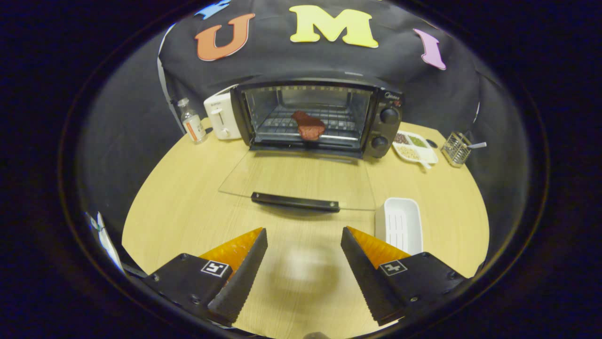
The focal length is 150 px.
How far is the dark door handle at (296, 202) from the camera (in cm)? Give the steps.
Real size ≈ 13.6 cm
Edges: (250, 197), (340, 208)
Size in the image = √((340 - 250)² + (208 - 197)²) = 91 px
Distance from the camera = focal length × real size / size in the image = 150 × 13.6 / 91 = 22.4 cm
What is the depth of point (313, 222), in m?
0.24
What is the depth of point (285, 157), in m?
0.37
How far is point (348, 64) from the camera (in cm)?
43.7
